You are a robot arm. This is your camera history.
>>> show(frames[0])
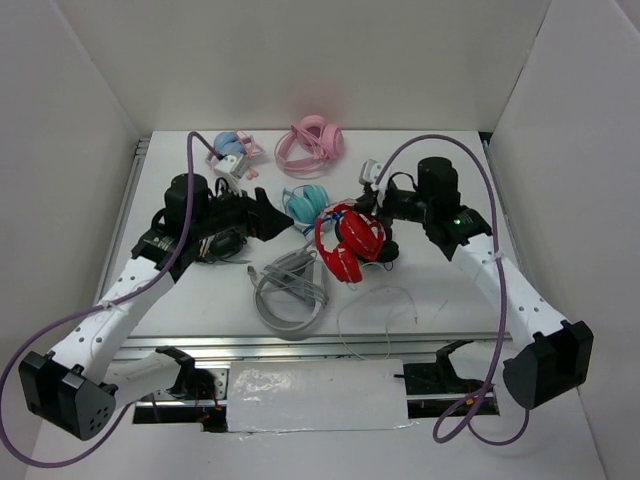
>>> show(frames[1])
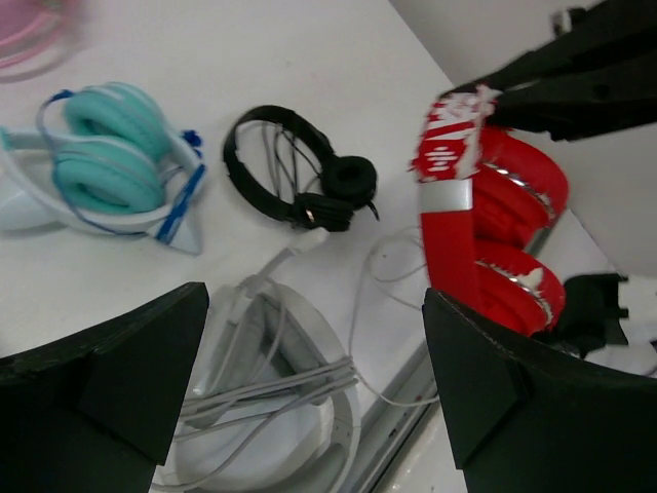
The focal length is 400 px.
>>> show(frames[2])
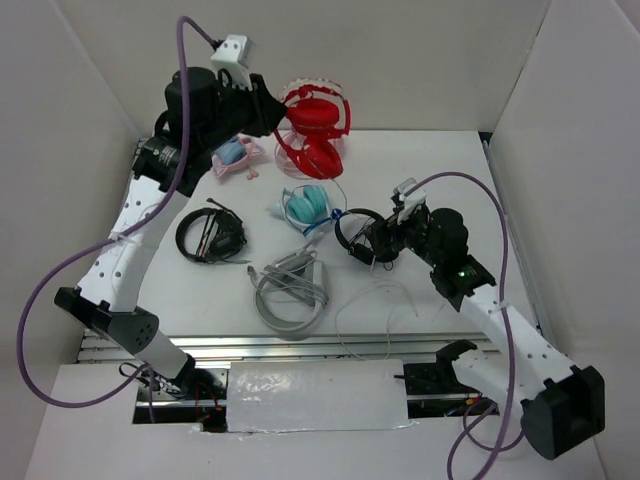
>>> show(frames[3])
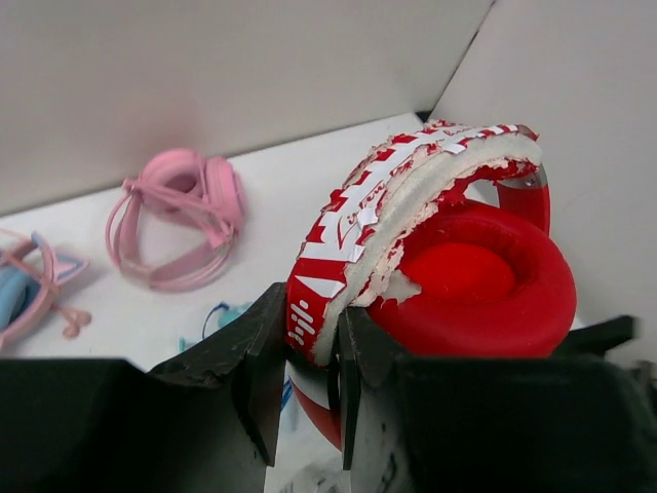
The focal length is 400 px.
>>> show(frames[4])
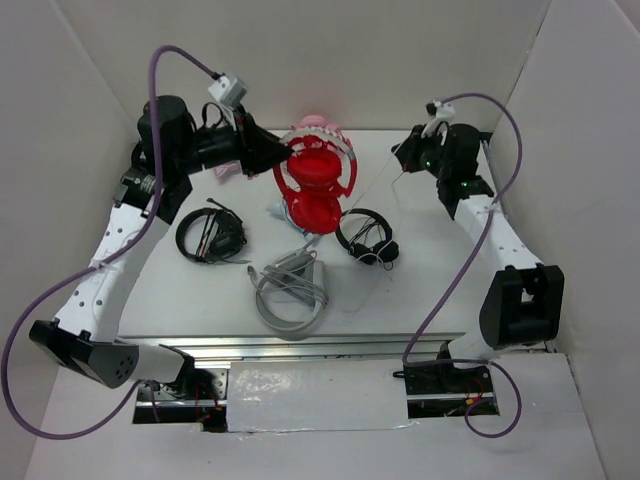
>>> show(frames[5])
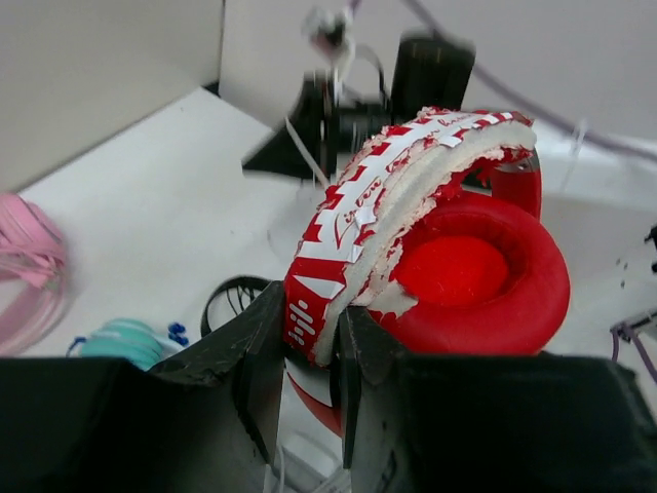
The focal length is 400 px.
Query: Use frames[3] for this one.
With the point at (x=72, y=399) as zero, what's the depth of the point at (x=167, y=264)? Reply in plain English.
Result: Roughly 0.508 m.
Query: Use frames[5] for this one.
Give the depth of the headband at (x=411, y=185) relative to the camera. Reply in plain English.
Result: 0.110 m, roughly.
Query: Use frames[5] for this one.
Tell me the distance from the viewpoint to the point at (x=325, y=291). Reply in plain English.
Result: The point at (x=325, y=291) sits about 0.112 m away.
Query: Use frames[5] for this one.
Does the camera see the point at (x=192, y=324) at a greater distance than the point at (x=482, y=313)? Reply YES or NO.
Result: YES
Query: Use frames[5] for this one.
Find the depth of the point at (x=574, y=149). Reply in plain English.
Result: Depth: 0.368 m.
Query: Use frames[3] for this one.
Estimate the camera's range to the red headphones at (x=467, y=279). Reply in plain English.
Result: The red headphones at (x=467, y=279) sits about 0.134 m away.
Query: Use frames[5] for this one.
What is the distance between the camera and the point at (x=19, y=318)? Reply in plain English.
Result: 0.476 m, roughly.
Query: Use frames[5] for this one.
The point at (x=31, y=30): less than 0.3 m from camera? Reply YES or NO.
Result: NO
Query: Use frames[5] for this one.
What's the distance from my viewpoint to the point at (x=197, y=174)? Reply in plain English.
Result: It's 0.758 m away.
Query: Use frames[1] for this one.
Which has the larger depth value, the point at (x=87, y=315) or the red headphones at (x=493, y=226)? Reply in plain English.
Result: That's the point at (x=87, y=315).
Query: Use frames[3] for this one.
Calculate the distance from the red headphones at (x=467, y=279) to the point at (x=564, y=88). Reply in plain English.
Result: Around 0.702 m, point to point.
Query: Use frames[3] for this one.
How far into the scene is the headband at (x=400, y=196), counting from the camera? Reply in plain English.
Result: That's 0.108 m.
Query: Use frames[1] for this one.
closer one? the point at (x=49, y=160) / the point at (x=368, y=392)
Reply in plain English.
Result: Looks like the point at (x=49, y=160).
